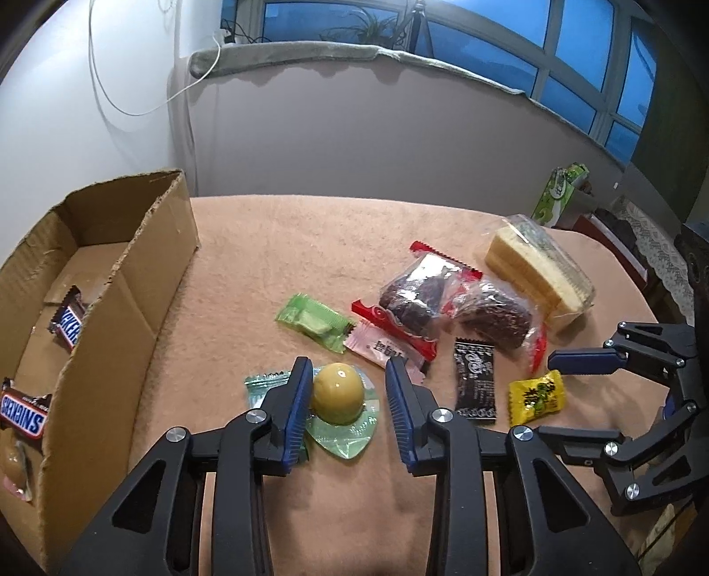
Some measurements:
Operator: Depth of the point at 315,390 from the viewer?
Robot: 11.8 cm
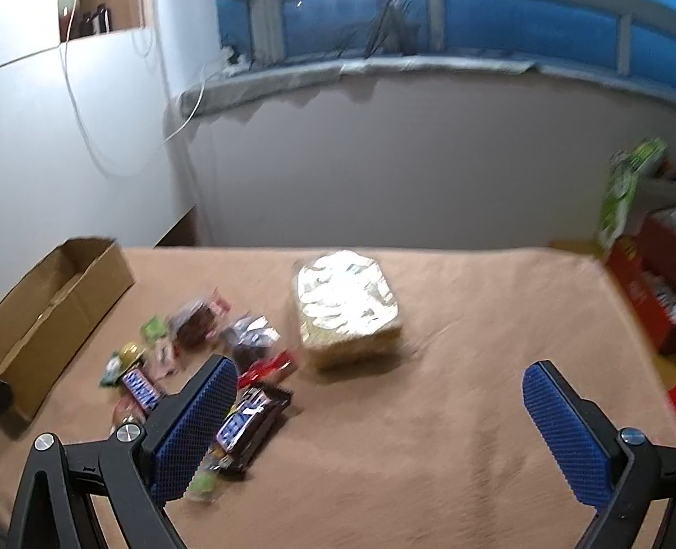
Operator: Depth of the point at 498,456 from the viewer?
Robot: 19.1 cm
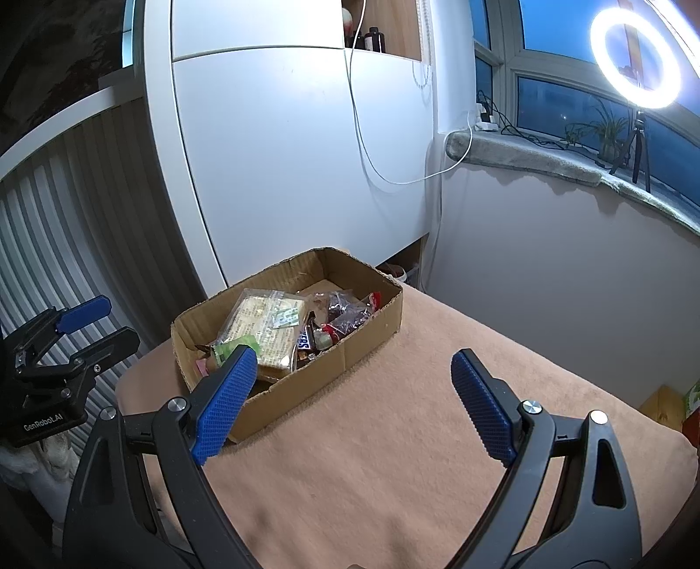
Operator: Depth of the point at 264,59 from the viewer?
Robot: 29.1 cm
